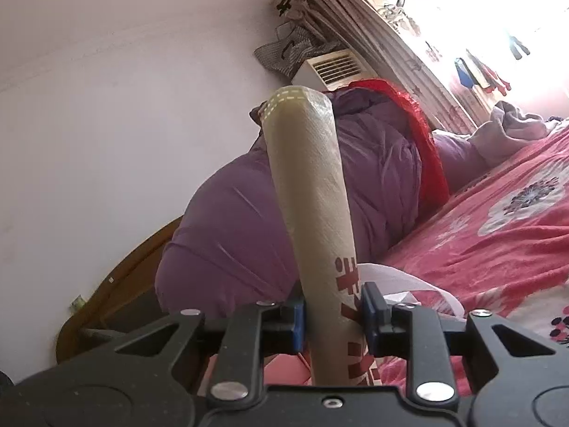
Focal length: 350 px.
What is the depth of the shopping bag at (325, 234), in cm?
11.9
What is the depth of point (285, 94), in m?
0.11
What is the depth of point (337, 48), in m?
2.58
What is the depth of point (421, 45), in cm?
251.3
